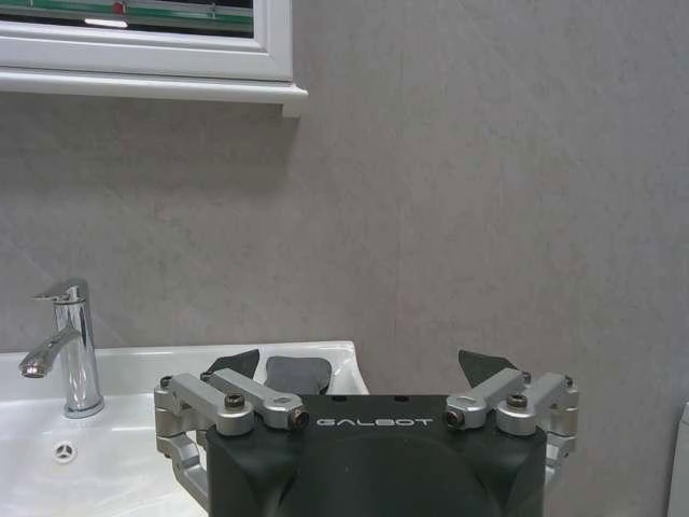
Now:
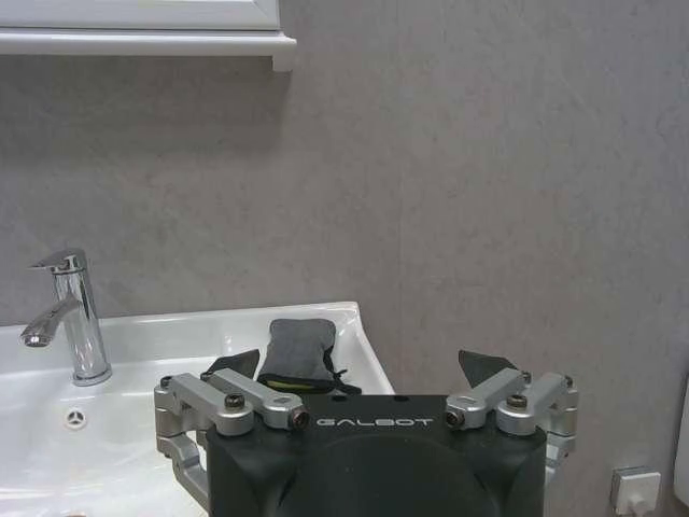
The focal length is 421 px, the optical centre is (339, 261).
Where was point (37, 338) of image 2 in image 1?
[35, 369]
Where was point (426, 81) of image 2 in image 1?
[427, 132]
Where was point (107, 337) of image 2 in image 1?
[102, 368]
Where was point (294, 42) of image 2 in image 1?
[305, 93]
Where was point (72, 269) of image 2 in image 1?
[74, 300]
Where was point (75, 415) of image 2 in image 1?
[64, 448]
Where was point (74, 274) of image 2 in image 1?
[76, 304]
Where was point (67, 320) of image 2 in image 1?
[64, 350]
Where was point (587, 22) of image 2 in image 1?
[578, 84]
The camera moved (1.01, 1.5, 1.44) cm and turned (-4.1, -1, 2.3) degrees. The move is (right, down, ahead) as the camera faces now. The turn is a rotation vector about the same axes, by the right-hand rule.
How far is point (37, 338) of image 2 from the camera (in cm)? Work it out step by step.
Same point in image 1: (35, 369)
Lens distortion: small
Corrected for the turn = (35, 369) rotated by (4.1, 1, -2.3) degrees = (55, 348)
Disparity in x = 55 - 37 = 18 px
Pixels from centre = 55 - 339 = -284 px
Depth = (focal length × move right - pixels from centre × move ahead) / disparity = (421 × 1.01 - (-284) × 1.44) / 18 = (425.21 - (-408.96)) / 18 = 834.17 / 18 = 46.3 cm
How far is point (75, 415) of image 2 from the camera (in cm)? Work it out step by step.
Same point in image 1: (64, 448)
Lens distortion: small
Corrected for the turn = (64, 448) rotated by (4.1, 1, -2.3) degrees = (89, 421)
Disparity in x = 89 - 75 = 14 px
Pixels from centre = 89 - 339 = -250 px
Depth = (focal length × move right - pixels from centre × move ahead) / disparity = (421 × 1.01 - (-250) × 1.44) / 14 = (425.21 - (-360)) / 14 = 785.21 / 14 = 56.1 cm
